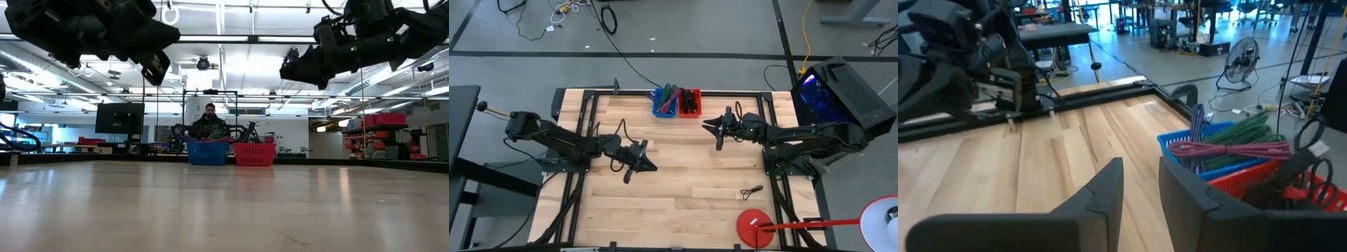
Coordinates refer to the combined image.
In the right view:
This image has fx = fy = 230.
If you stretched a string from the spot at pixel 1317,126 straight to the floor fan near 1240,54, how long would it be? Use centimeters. Looks like 127.9 cm.
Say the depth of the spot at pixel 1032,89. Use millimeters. I'd estimate 585 mm.
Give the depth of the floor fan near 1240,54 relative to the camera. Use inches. Close to 108.5 in.
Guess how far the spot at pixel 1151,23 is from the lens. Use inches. Estimated at 194.1 in.
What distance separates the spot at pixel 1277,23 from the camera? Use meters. That's 5.019 m.
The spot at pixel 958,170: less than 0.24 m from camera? No
